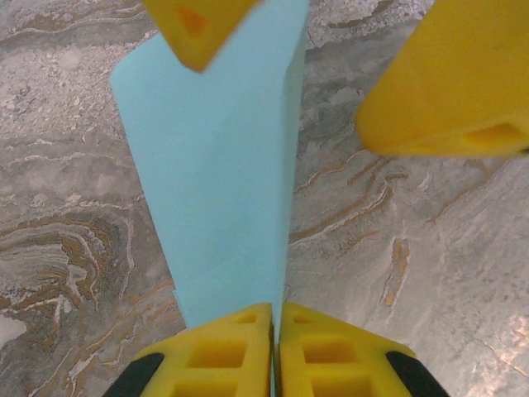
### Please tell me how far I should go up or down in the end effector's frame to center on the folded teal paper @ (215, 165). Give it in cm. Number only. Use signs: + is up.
2.7

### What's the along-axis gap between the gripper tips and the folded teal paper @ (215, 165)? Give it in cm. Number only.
5.5

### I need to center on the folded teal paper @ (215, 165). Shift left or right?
left

